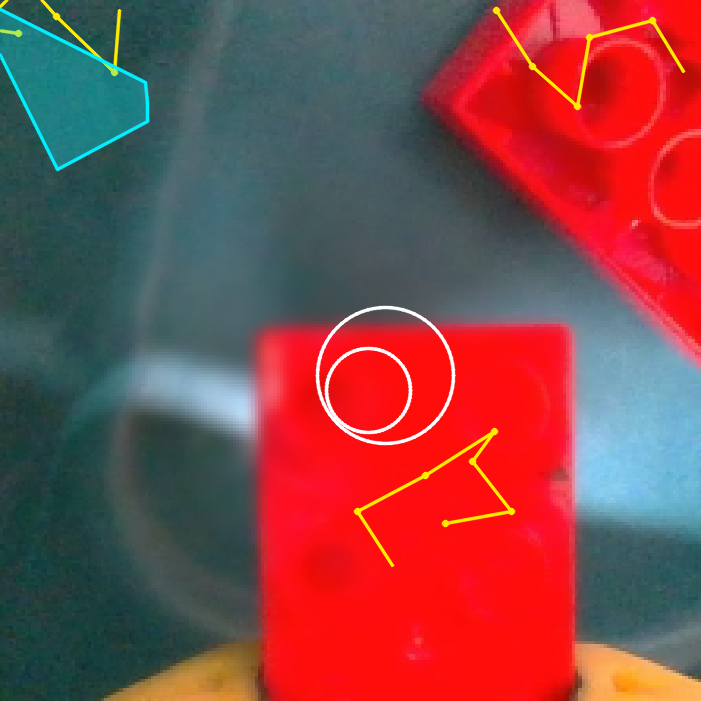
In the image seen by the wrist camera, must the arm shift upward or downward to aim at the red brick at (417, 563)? up
